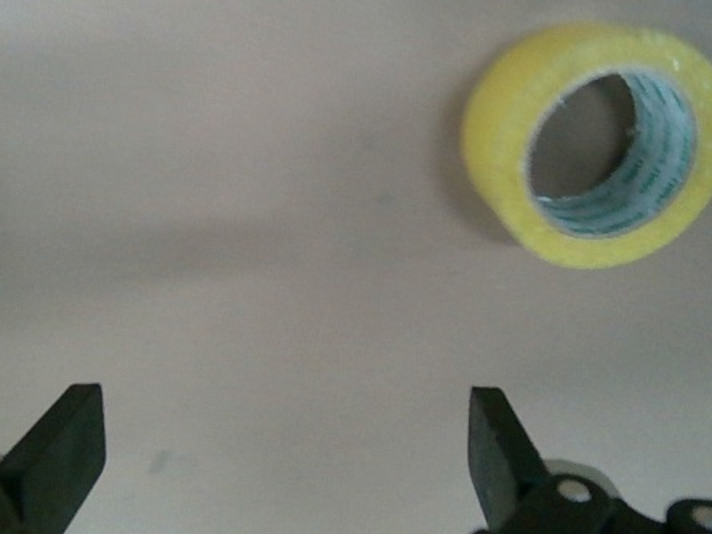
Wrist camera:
If I want the fingers aimed exactly at the tape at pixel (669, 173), how do I shift them without going forward in centimetres? A rough figure will do.
Answer: 17 cm right and 6 cm up
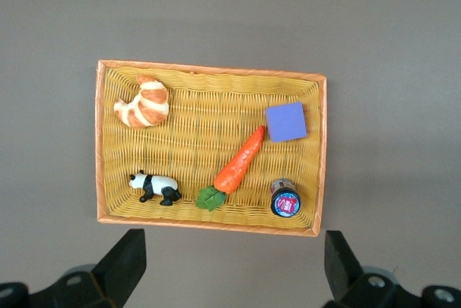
If I want the fingers aimed exactly at the toy croissant, how do I shift them without going forward in centimetres? A rough figure will do.
Answer: 18 cm left and 7 cm up
